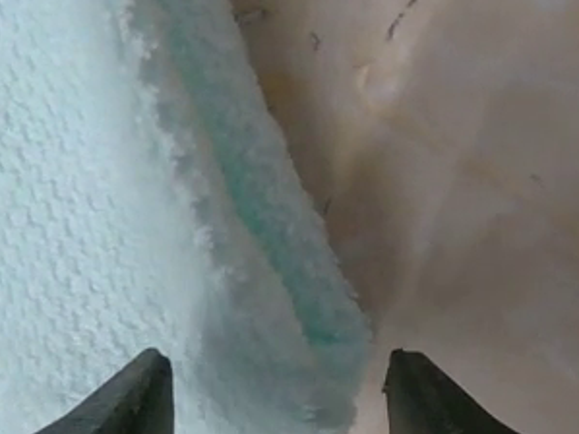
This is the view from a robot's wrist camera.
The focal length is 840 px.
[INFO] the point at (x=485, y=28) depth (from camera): 13.6 centimetres
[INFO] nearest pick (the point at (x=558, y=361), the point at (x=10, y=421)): the point at (x=558, y=361)
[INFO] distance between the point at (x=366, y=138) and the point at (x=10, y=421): 10.2 centimetres
